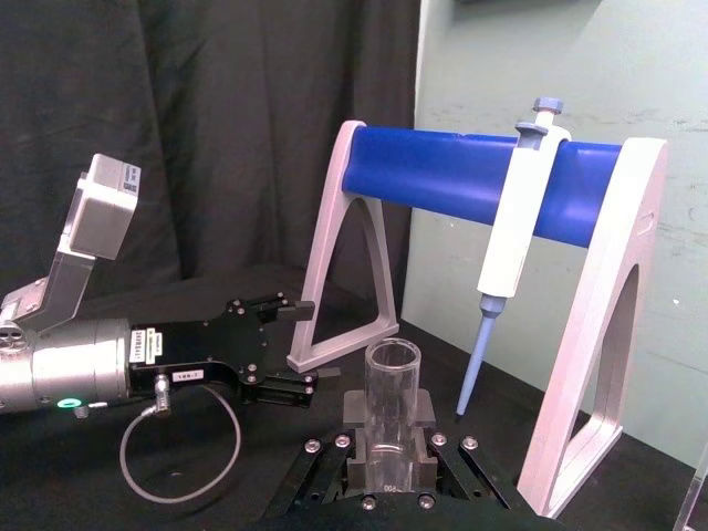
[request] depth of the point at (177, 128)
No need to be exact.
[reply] Around 694 mm
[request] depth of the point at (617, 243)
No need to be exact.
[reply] Around 269 mm
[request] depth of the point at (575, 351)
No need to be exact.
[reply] Around 288 mm
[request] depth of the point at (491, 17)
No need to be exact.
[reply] Around 749 mm
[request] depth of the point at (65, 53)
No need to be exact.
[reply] Around 564 mm
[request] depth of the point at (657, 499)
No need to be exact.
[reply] Around 359 mm
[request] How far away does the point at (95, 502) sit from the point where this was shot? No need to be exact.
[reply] Around 341 mm
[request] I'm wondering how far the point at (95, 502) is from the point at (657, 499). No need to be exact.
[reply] Around 457 mm
